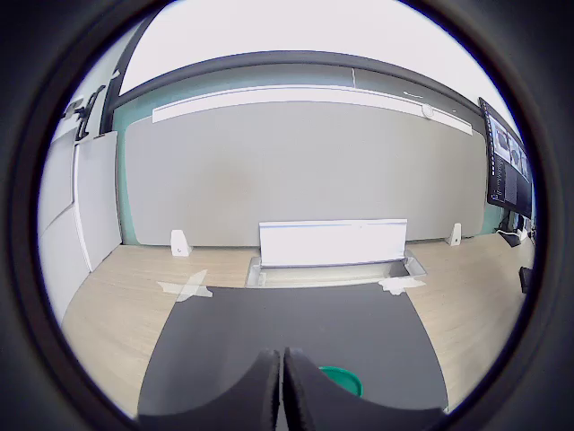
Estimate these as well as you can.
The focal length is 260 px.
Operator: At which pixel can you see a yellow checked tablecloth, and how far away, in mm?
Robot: yellow checked tablecloth not visible
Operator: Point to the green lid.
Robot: (345, 378)
